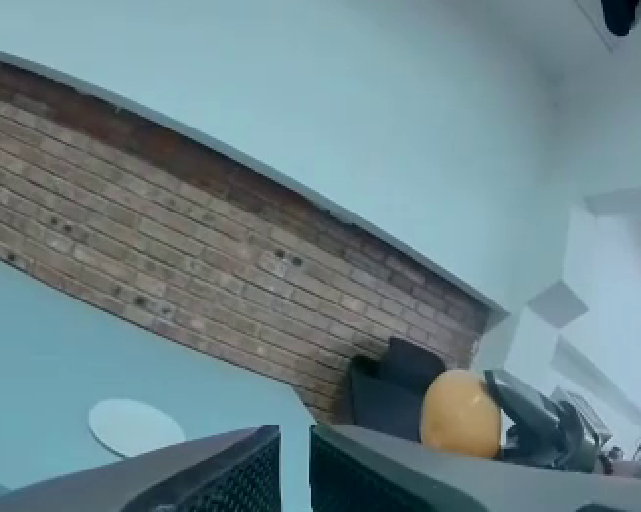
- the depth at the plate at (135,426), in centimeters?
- 36.8 centimeters.
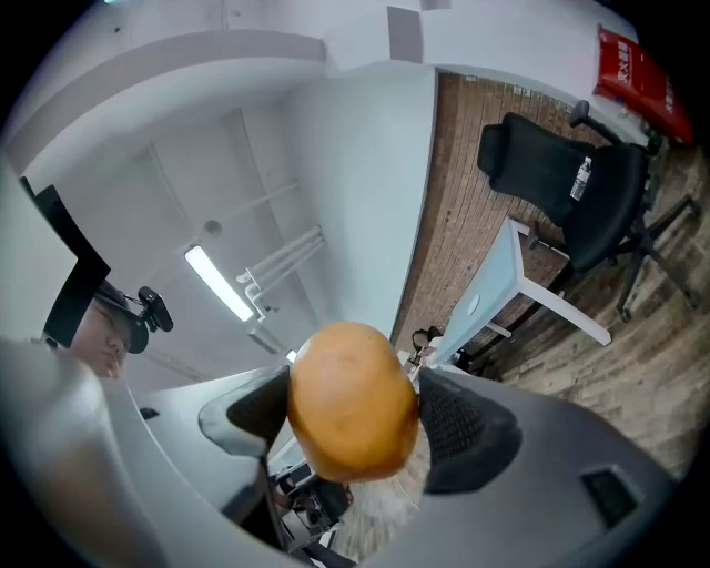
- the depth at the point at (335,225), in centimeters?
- 210.6 centimeters.
